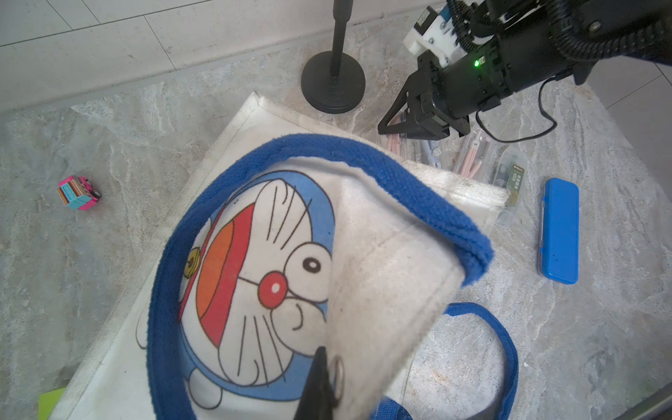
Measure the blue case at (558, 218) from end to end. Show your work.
Real size ≈ 15.8 cm
Endpoints: (558, 281), (559, 178)
Size in pixels = √((559 − 558)² + (281 − 178)²) = 103 px
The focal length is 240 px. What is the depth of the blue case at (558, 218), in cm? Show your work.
Distance from the camera = focal length × real size ÷ size in pixels = 240 × 15.8 ÷ 103 = 36.8 cm
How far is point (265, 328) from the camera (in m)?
0.12
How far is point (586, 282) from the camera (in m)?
0.36
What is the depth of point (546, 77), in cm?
21.6
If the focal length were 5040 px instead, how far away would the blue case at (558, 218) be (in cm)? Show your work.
Distance from the camera = focal length × real size ÷ size in pixels = 5040 × 15.8 ÷ 103 = 773.1 cm
